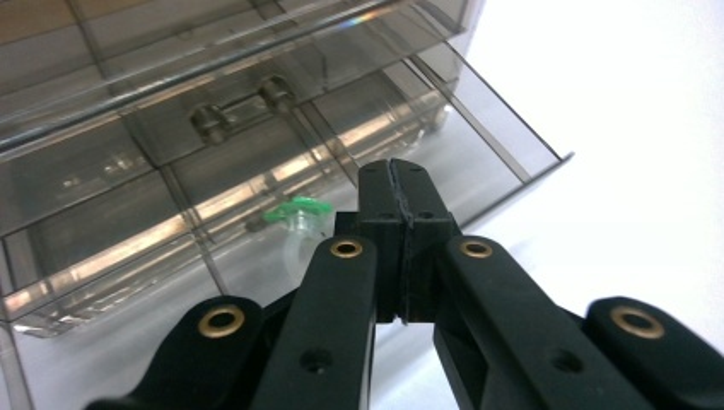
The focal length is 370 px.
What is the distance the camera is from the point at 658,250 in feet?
0.676

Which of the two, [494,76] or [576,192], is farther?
[494,76]

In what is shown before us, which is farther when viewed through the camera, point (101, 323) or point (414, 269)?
point (101, 323)

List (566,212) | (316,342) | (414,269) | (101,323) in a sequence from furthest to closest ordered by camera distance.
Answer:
(566,212)
(101,323)
(414,269)
(316,342)

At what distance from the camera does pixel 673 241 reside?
209 millimetres

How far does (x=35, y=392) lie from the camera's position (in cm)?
16.1

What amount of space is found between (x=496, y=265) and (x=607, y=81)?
0.896ft

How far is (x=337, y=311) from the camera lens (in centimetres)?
6.0

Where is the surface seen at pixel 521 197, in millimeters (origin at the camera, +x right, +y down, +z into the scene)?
(94, -5, 219)

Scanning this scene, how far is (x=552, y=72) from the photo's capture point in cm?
27.3

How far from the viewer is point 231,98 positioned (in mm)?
128

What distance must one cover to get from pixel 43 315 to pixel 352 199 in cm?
15.2

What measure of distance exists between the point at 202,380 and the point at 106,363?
160mm

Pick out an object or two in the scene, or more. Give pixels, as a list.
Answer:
- open drawer (282, 197)

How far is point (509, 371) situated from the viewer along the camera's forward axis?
51 millimetres

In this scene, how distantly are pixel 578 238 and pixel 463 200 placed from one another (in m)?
0.066

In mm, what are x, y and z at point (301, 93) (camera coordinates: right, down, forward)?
(-24, -44, 146)

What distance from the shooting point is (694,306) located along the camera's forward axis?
0.191 metres
